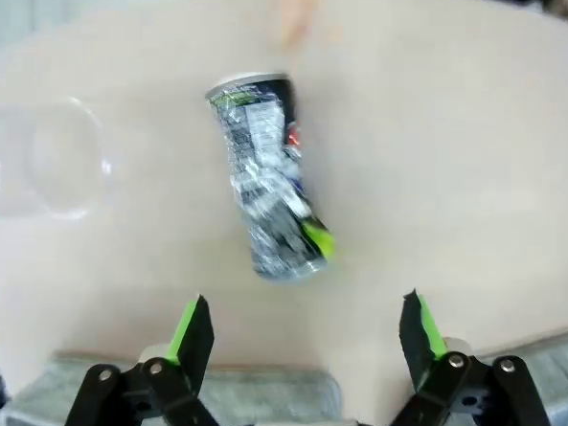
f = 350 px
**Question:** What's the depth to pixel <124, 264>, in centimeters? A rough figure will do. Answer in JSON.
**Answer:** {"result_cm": 24}

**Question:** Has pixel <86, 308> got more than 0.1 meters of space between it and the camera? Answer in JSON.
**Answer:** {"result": true}

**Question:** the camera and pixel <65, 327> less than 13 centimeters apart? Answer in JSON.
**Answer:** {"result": false}

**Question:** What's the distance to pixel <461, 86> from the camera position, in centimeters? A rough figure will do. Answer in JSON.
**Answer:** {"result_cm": 21}

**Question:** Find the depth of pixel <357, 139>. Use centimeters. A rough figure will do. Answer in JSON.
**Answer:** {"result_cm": 22}

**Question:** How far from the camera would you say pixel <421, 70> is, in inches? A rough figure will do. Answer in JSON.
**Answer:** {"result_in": 8}

